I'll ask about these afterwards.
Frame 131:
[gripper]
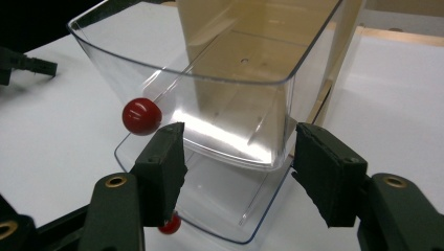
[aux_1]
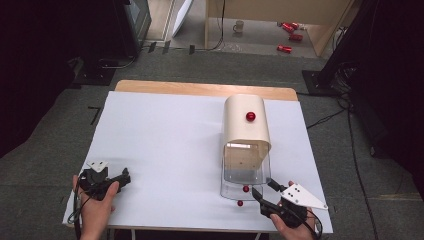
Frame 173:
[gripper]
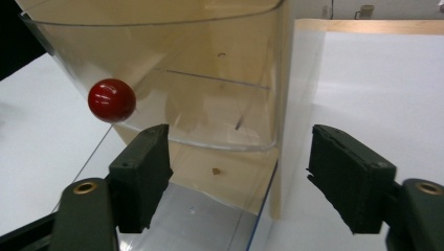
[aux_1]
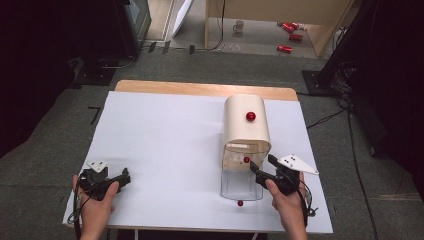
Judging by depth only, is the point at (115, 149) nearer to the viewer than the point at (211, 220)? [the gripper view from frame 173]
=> No.
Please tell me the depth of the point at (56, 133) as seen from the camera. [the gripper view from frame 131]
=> Around 0.301 meters.
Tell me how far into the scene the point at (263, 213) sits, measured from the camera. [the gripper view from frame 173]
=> Around 0.188 meters.
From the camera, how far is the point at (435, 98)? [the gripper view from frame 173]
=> Around 0.233 meters.
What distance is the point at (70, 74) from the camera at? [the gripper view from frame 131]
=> Around 0.412 meters.
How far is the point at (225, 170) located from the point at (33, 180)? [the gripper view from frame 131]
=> Around 0.214 meters.
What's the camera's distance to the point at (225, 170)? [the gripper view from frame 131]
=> Around 0.230 meters.
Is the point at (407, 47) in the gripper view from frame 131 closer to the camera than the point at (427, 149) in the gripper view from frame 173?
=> No.
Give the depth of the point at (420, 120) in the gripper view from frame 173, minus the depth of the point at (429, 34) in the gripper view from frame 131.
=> -0.196 meters.
